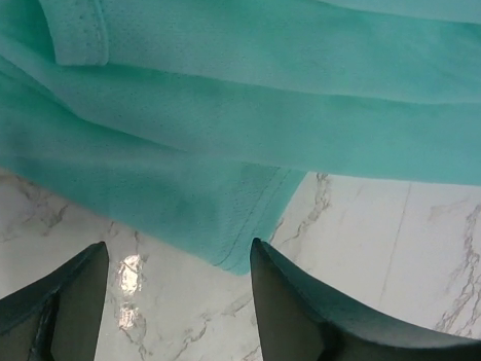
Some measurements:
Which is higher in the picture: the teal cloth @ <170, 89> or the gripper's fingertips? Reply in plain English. In the picture, the teal cloth @ <170, 89> appears higher than the gripper's fingertips.
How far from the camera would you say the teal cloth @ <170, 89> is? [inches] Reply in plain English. Relative to the camera, the teal cloth @ <170, 89> sits at a depth of 5.4 inches.
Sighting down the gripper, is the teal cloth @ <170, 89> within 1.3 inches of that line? no
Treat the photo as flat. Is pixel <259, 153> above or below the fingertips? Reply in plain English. Pixel <259, 153> appears above the fingertips in the photo.
